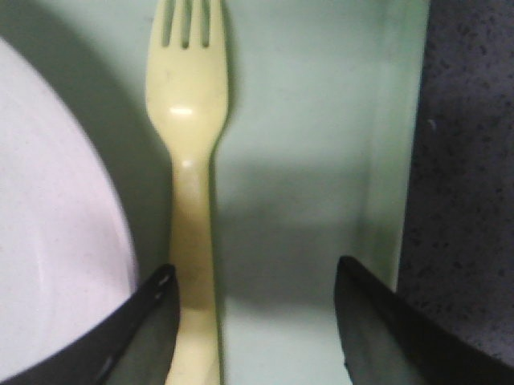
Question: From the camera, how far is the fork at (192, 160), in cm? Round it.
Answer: 13 centimetres.

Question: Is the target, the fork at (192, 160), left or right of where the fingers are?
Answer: Left.

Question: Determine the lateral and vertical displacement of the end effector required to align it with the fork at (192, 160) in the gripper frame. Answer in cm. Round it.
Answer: Left: 2 centimetres, up: 3 centimetres.

